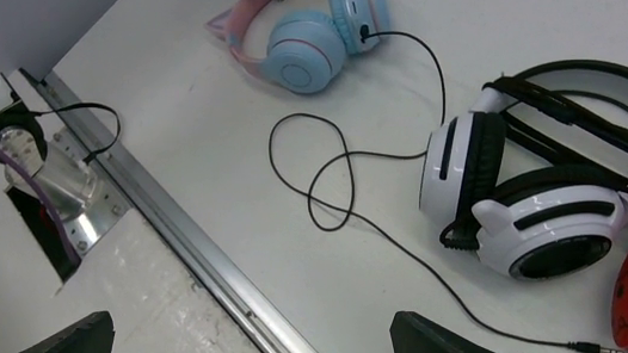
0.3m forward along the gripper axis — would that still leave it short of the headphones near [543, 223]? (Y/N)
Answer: N
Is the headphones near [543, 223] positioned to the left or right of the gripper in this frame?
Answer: right
